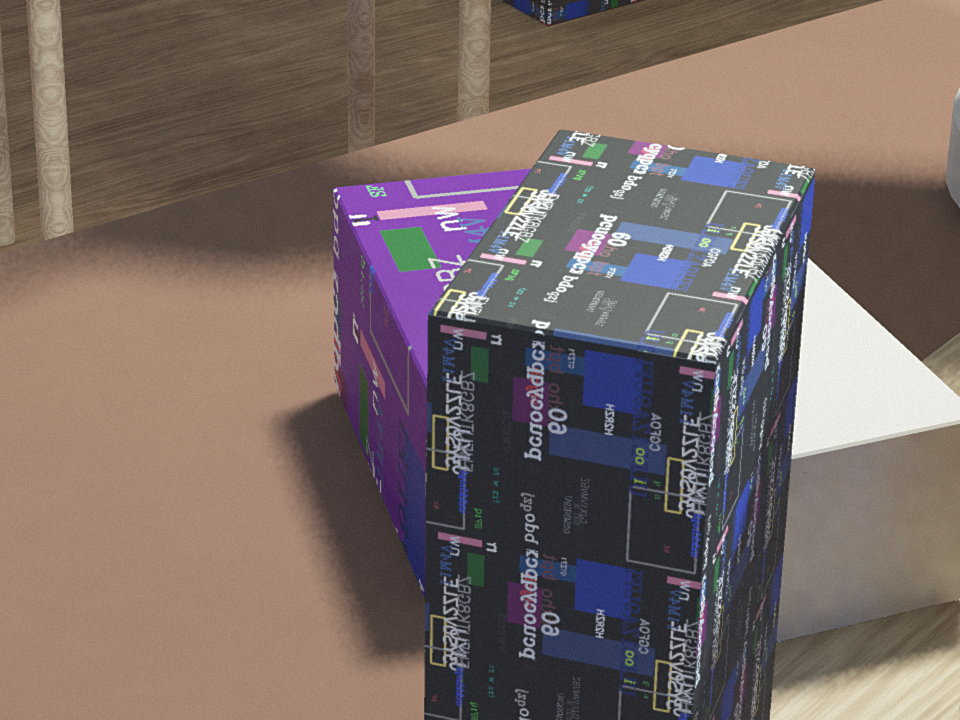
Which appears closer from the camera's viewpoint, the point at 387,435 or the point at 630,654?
the point at 630,654

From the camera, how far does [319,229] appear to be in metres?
1.036

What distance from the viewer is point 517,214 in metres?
0.646

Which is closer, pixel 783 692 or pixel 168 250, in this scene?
pixel 783 692

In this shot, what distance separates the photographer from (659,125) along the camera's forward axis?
3.664ft

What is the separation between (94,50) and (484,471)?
9.186 ft

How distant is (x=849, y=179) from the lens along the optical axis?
42.46 inches

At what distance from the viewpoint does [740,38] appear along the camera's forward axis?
3420mm

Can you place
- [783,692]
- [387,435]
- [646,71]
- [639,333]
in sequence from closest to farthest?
1. [639,333]
2. [783,692]
3. [387,435]
4. [646,71]

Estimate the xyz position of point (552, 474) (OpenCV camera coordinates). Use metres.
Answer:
(0.015, 0.024, 0.616)

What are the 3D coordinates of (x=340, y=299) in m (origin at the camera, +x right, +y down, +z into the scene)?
(-0.044, -0.019, 0.907)

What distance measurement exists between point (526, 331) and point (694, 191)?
76mm

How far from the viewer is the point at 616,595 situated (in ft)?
2.052

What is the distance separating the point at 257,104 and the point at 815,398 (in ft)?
8.097

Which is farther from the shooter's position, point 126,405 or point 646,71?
point 646,71

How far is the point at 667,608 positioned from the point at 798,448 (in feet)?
0.566

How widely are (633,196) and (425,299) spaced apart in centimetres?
19.0

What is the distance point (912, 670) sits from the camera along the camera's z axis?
2.637 feet

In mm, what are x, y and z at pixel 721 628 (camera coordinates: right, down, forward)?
(54, 61, 652)

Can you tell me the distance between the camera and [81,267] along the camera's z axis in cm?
100.7

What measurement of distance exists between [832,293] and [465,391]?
0.275 metres

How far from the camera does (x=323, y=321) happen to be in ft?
3.205

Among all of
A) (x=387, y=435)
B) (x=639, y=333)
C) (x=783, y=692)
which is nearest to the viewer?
(x=639, y=333)
